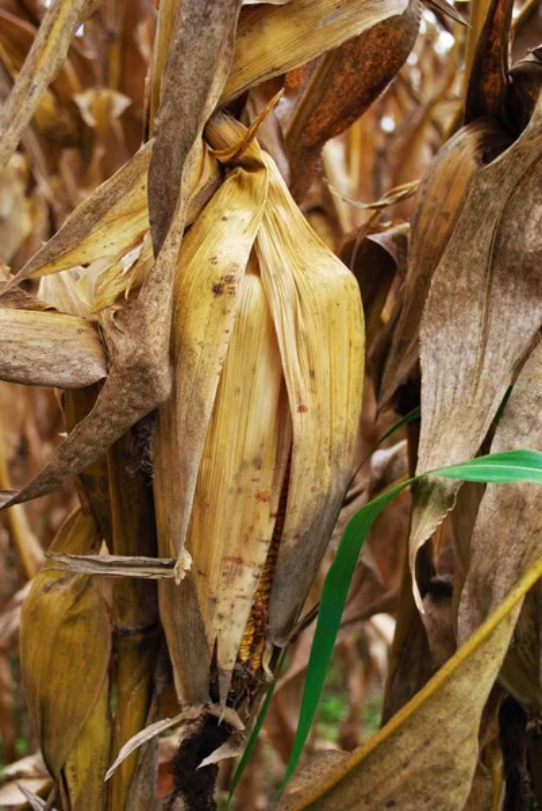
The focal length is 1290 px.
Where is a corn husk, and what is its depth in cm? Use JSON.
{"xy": [252, 416], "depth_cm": 51.3}
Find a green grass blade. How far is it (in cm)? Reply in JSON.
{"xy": [334, 615], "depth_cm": 52.2}
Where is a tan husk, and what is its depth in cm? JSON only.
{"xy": [312, 387], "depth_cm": 51.5}
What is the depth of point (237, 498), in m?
0.512
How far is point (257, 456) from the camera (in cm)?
51.4
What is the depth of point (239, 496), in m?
0.512
